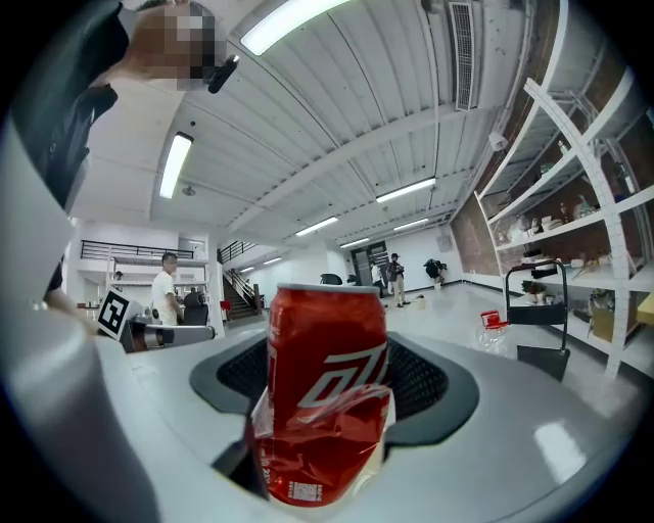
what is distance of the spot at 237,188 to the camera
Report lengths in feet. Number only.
7.6

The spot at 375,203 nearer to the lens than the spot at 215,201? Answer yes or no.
No.

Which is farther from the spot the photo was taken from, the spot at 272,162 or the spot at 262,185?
spot at 262,185

